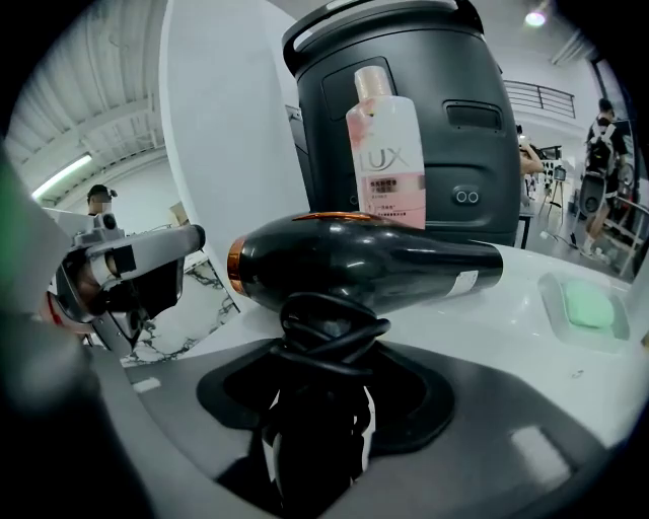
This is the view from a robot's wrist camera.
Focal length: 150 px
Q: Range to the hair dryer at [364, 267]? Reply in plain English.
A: The distance from the camera to the hair dryer at [364, 267] is 0.095 m.
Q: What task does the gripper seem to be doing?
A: Handling a hair dryer
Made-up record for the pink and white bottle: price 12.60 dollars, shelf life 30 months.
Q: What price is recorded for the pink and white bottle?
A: The recorded price of the pink and white bottle is 12.60 dollars.
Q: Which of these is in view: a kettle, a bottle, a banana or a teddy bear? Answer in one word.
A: Bottle
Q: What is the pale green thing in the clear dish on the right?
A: A bar of soap
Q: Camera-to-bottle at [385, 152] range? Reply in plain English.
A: The camera sees the bottle at [385, 152] at a depth of 0.107 m.
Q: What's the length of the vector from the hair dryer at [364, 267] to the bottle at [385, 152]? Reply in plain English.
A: The vector from the hair dryer at [364, 267] to the bottle at [385, 152] has a length of 0.099 m.
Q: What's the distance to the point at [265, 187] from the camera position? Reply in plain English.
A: The image puts the point at [265, 187] at a depth of 0.278 m.
